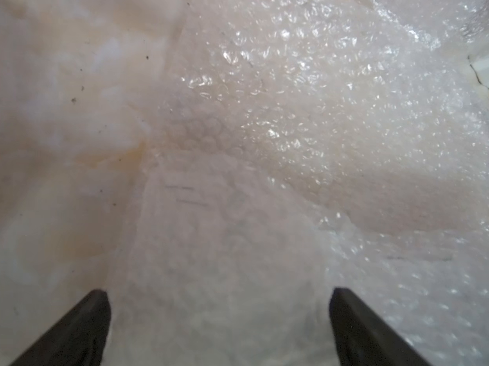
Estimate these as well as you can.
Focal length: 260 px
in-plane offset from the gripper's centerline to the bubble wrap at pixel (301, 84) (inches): 2.4 to the right, then 1.8 up
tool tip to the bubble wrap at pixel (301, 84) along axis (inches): 4.9
